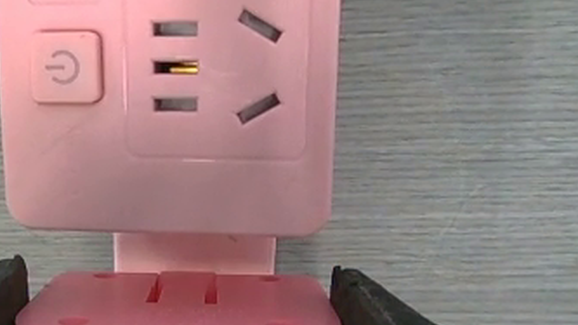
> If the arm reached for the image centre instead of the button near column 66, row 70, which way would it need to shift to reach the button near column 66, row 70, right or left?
left
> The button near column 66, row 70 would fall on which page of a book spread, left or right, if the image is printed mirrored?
right
